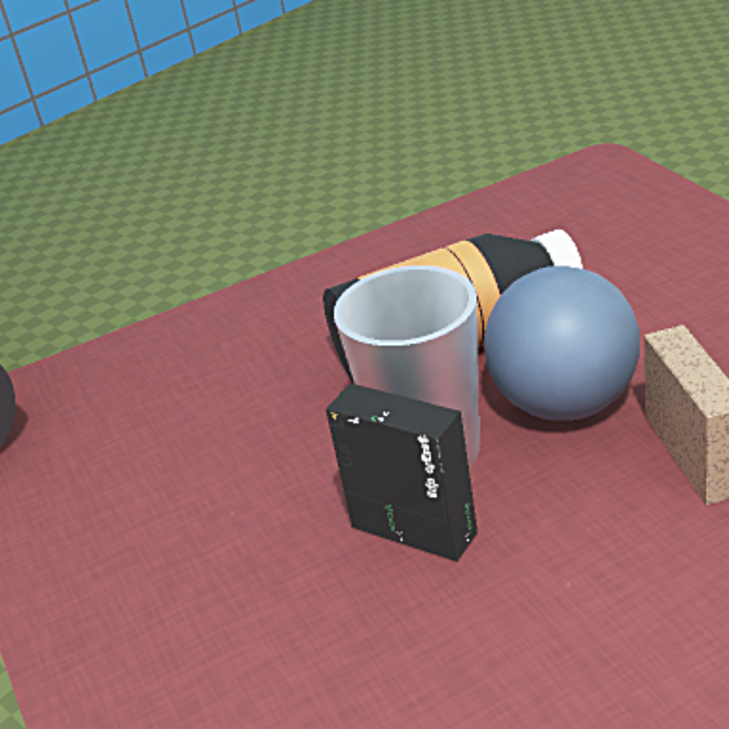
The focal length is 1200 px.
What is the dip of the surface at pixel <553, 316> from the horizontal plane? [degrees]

35

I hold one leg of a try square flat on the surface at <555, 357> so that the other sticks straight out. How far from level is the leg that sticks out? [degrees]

25

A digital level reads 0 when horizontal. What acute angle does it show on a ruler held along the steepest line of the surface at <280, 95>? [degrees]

0

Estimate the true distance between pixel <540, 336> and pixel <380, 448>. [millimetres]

85

